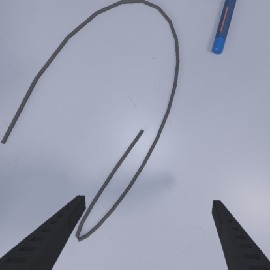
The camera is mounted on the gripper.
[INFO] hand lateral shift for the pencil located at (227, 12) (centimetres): 7 right
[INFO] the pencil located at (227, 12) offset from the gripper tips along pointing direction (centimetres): 10
